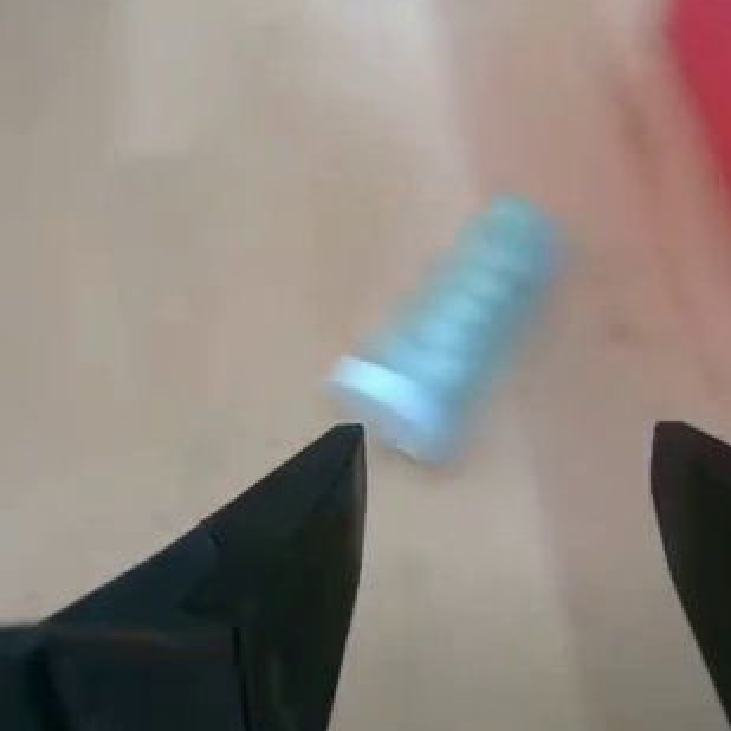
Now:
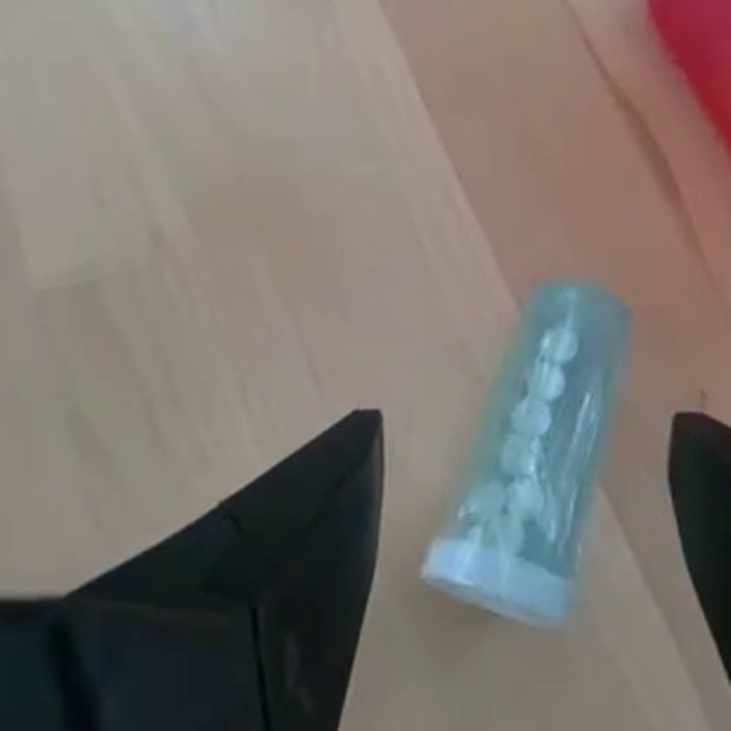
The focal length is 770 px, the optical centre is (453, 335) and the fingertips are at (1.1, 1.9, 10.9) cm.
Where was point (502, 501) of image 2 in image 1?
[411, 358]
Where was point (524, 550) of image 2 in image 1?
[424, 391]
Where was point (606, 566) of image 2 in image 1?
[508, 444]
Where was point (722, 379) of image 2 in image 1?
[648, 322]
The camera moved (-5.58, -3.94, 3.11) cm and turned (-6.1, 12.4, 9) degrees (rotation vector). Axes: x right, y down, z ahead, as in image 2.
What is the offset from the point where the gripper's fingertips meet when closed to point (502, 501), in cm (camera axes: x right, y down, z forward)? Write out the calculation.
Same point in image 1: (411, 358)
Lens distortion: small
With the camera's turn undone = (411, 358) rotated by (6.1, -12.4, -9) degrees = (237, 295)
Parallax in x = 237 - 502 = -265 px
Pixels from centre = 237 - 453 = -216 px
Depth = (focal length * move right - pixels from centre * move ahead) / parallax = (770 * (-5.58) - (-216) * 3.11) / (-265) = (-4296.6 - (-671.76)) / (-265) = -3624.84 / (-265) = 13.7 cm
Right of the camera = (x - centre x) * depth / focal length = (502 - 453) * 13.7 / 770 = 0.9 cm
Down from the camera = (y - centre y) * depth / focal length = (501 - 335) * 13.7 / 770 = 3.0 cm
Offset = (right, down, depth) - fingertips = (0.9, 3.0, 13.7) - (1.1, 1.9, 10.9) = (-0.2, 1.1, 2.8) cm
Would closing now pinch that exact spot? no
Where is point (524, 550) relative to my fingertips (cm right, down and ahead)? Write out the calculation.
Same point in image 1: (424, 391)
Lens distortion: small
With the camera's turn undone = (424, 391) rotated by (6.1, -12.4, -9) degrees = (257, 327)
Parallax in x = 257 - 524 = -267 px
Pixels from centre = 257 - 453 = -196 px
Depth = (focal length * move right - pixels from centre * move ahead) / parallax = (770 * (-5.58) - (-196) * 3.11) / (-267) = (-4296.6 - (-609.56)) / (-267) = -3687.04 / (-267) = 13.8 cm
Right of the camera = (x - centre x) * depth / focal length = (524 - 453) * 13.8 / 770 = 1.3 cm
Down from the camera = (y - centre y) * depth / focal length = (550 - 335) * 13.8 / 770 = 3.9 cm
Offset = (right, down, depth) - fingertips = (1.3, 3.9, 13.8) - (1.1, 1.9, 10.9) = (0.2, 2.0, 2.9) cm
Would closing now pinch that exact spot? no
